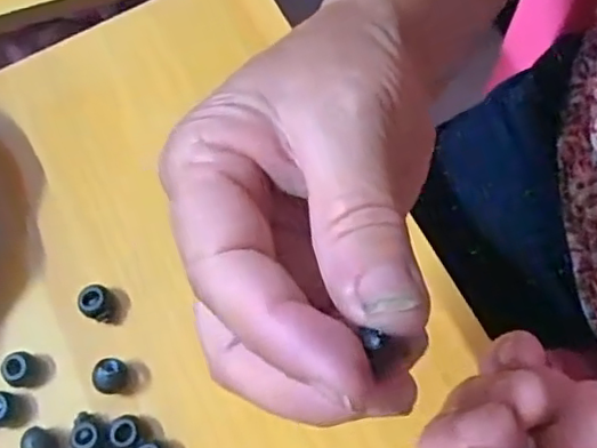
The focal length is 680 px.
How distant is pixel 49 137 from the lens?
1.173 feet

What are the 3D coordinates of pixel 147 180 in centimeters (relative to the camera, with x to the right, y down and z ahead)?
(-8.0, -2.3, 35.9)

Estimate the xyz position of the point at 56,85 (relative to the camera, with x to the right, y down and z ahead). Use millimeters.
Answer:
(-134, -77, 371)

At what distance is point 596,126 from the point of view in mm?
319

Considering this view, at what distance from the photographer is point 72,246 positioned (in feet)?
1.10

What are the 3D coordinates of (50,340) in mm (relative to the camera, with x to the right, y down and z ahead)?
(-117, 55, 317)

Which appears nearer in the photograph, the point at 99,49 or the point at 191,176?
the point at 191,176

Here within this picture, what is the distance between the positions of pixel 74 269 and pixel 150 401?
76mm

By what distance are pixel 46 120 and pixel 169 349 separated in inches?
5.69

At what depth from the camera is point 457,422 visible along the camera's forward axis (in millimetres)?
178

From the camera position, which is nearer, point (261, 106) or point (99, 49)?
point (261, 106)

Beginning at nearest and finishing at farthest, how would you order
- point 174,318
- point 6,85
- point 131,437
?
1. point 131,437
2. point 174,318
3. point 6,85

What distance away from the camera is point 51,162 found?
1.147 feet

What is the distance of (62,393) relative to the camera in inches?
12.18

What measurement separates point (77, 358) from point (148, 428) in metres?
0.05

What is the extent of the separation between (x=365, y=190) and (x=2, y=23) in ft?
1.06

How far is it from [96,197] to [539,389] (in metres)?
0.25

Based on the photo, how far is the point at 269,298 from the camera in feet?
0.47

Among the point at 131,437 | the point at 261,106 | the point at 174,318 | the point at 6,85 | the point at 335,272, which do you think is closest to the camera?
the point at 335,272

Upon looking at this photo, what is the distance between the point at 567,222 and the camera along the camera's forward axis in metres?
0.39

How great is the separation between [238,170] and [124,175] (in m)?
0.20

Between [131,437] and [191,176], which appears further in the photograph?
[131,437]

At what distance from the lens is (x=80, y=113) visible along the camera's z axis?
0.37m
